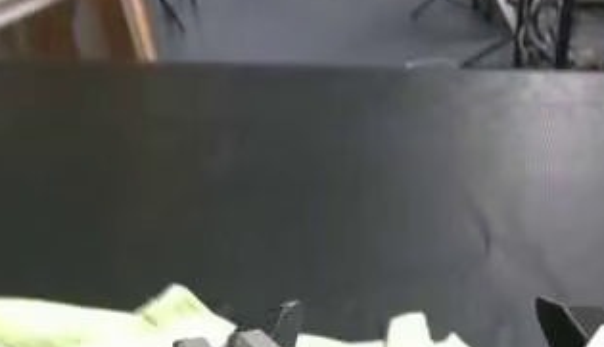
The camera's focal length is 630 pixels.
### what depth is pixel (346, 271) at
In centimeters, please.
Around 33.9 centimeters

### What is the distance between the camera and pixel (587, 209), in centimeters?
Around 35.8 centimeters

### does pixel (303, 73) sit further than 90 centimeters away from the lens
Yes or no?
No

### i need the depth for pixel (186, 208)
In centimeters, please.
Around 40.9 centimeters

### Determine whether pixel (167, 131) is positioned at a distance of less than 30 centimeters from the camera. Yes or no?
No

